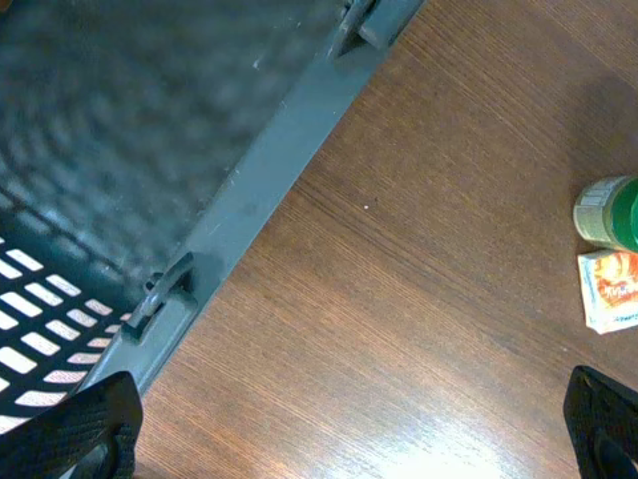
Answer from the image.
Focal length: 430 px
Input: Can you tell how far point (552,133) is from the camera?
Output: 393 mm
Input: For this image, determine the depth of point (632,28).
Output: 381 mm
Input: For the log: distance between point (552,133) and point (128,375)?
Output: 419 mm
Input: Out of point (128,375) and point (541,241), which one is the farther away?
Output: point (541,241)
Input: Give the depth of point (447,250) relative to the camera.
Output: 407 mm
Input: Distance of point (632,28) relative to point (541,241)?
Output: 218 mm
